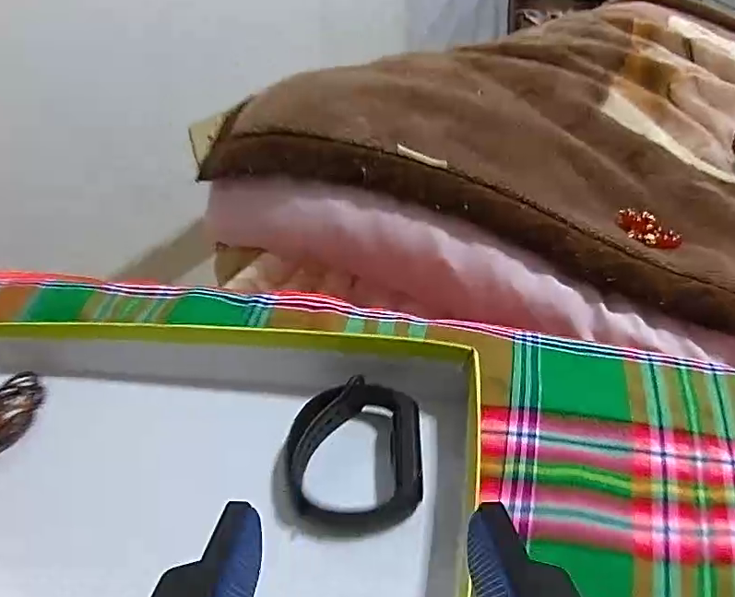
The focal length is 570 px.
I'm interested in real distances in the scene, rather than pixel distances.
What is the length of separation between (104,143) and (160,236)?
0.819ft

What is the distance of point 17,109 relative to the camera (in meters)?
0.795

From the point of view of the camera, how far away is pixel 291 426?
0.733 ft

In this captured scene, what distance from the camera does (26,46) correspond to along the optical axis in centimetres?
76.4

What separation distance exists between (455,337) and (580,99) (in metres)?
0.369

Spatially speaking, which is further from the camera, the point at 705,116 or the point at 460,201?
the point at 705,116

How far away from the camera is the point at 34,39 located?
76.9cm

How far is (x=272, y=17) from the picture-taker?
3.842ft

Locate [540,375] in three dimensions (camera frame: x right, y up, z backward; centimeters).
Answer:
(8.1, -3.5, -25.5)

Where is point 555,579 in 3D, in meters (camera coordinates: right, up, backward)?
(0.030, -0.043, -0.078)

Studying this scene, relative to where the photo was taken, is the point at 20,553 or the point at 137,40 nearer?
the point at 20,553

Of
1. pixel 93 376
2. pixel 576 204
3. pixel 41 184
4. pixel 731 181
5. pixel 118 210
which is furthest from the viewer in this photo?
pixel 118 210

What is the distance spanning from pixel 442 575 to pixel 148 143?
3.470ft

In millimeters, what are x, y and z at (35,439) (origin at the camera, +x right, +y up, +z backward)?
(-168, -66, -246)

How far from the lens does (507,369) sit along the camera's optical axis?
0.258 meters

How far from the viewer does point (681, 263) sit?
14.25 inches

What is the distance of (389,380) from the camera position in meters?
0.241

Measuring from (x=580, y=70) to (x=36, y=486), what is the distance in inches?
24.74

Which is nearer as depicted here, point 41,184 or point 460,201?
point 460,201

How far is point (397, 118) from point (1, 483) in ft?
1.242

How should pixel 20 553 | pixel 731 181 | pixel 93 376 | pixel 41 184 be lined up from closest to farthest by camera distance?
pixel 20 553, pixel 93 376, pixel 731 181, pixel 41 184

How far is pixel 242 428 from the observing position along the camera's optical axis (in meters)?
0.243

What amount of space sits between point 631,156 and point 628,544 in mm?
392
